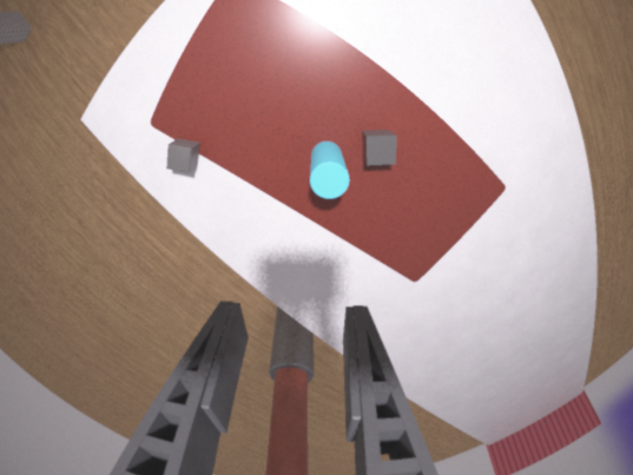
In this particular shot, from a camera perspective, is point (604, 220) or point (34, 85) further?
point (604, 220)

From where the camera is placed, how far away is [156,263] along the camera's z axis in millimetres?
1201

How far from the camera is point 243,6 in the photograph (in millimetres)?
240

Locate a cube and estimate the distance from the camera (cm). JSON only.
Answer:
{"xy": [378, 146], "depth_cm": 29.5}

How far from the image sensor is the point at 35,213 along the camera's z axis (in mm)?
1048

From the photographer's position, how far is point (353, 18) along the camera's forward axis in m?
0.250

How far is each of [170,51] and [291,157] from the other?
0.648ft

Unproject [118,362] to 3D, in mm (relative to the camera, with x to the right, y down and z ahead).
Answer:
(-1461, 912, 1685)

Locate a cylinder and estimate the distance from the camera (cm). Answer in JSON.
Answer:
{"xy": [328, 171], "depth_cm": 25.5}

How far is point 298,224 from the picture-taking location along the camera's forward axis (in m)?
0.382

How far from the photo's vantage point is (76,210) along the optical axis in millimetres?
1049

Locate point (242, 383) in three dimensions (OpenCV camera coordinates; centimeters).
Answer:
(-48.9, 95.1, 171.5)

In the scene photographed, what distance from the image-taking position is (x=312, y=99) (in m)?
0.299

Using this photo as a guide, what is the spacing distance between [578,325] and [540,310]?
241mm

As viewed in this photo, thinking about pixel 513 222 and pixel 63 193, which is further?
pixel 63 193

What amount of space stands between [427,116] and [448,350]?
1.538 feet

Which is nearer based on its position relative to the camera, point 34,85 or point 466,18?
point 466,18

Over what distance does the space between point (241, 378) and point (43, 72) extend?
6.486 feet

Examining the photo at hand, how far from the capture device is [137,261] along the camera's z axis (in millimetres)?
1195
